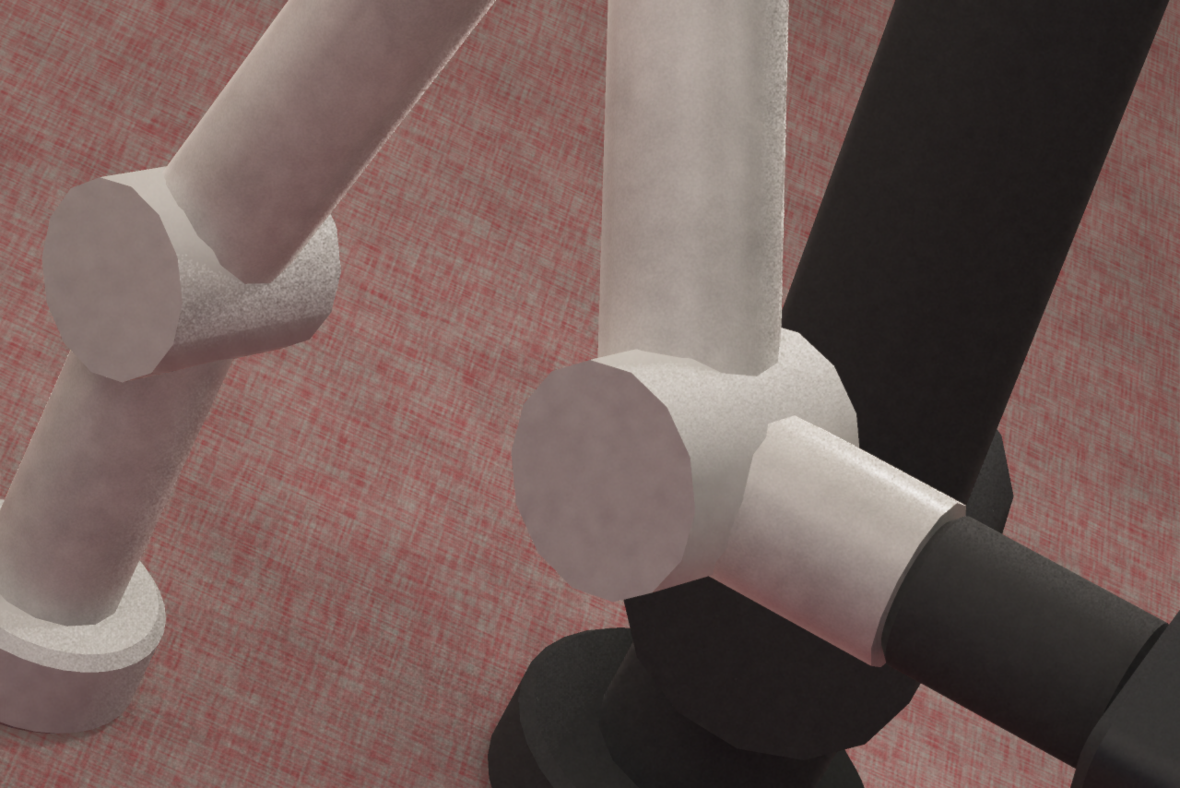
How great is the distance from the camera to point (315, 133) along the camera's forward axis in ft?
4.210

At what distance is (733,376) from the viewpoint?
112.3cm

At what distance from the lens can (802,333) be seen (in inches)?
54.33

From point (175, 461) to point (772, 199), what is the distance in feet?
0.998

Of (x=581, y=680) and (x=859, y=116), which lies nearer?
(x=859, y=116)

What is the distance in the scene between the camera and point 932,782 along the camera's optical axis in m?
1.595

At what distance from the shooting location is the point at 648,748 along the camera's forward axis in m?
1.455

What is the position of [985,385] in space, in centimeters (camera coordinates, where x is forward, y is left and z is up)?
(137.3, -12.3, 0.3)

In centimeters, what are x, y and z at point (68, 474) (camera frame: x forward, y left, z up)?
(137.2, 16.3, -2.5)

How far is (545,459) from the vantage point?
44.46 inches

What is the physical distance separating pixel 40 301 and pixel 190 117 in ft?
0.546

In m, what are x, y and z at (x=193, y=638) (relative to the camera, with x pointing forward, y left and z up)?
(1.484, 0.134, -0.082)

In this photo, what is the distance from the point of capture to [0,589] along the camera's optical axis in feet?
4.597

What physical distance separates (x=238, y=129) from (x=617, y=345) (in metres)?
0.207

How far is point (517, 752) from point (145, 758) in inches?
5.01

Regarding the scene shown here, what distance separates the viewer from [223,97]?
130.7 cm

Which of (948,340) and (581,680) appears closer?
(948,340)

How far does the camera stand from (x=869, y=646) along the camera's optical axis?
1.108 metres

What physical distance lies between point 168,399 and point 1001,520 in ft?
0.954

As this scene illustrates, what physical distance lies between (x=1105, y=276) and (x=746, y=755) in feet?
1.875
